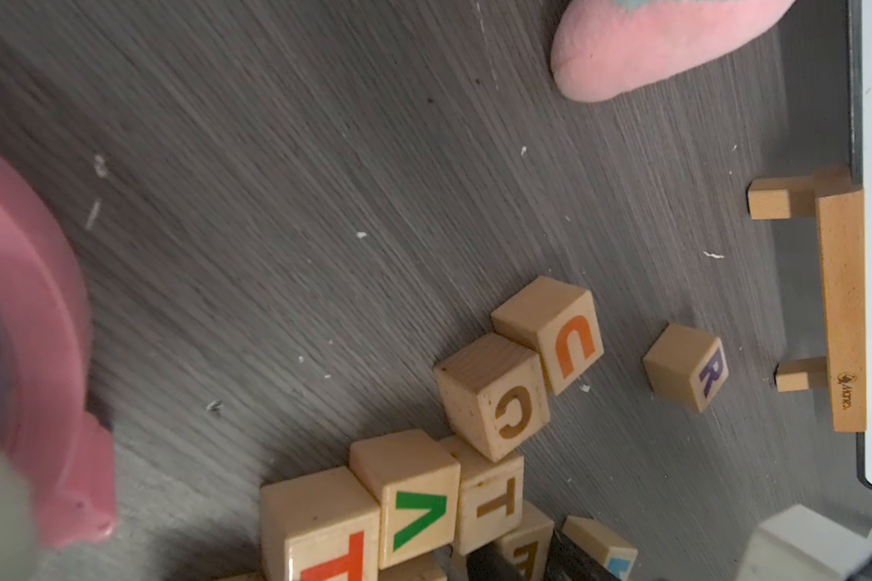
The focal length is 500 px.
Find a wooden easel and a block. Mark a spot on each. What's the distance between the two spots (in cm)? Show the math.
Wooden easel: at (822, 196), depth ~ 25.6 cm
Block: at (491, 377), depth ~ 17.4 cm
Difference in the image plane ~ 18.9 cm
Depth difference = 25.6 - 17.4 = 8.2 cm
Total distance = sqrt(difference in the image plane**2 + depth difference**2) = sqrt(18.9**2 + 8.2**2) = 20.6 cm
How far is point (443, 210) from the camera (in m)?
0.18
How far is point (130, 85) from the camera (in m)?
0.12
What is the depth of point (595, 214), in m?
0.23
